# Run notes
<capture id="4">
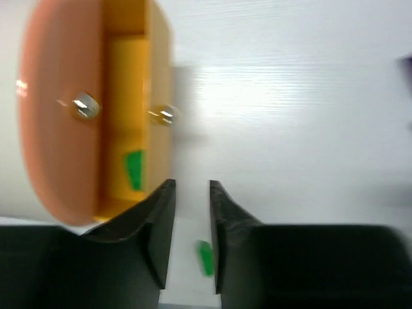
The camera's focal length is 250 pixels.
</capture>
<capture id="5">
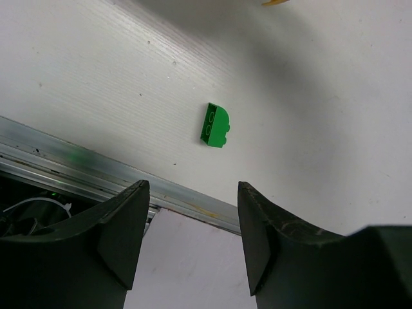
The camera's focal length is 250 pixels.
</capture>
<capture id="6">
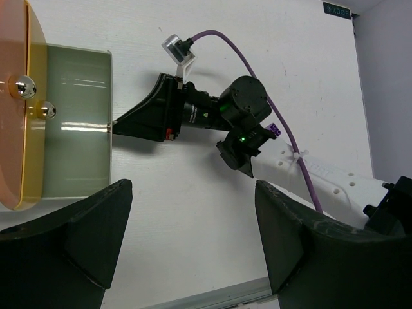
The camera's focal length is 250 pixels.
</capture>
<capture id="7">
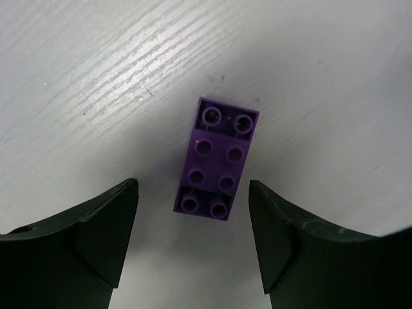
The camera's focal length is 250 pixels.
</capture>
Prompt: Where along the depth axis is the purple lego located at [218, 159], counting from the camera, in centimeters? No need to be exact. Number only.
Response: 13

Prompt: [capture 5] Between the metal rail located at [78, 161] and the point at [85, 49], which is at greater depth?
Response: metal rail located at [78, 161]

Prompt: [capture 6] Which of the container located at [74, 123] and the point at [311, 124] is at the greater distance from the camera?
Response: point at [311, 124]

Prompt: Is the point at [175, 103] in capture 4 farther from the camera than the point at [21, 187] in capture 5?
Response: yes

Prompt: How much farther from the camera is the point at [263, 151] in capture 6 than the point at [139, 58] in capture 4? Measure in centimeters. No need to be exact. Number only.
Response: 9

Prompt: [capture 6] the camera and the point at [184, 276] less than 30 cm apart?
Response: no

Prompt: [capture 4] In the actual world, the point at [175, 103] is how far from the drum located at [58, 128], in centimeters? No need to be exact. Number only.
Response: 24

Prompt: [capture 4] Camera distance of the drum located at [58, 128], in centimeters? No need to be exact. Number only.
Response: 18

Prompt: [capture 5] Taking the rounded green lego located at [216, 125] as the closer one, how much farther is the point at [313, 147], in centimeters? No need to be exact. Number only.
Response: 9

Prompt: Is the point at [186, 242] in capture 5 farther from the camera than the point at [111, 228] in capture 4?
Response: yes

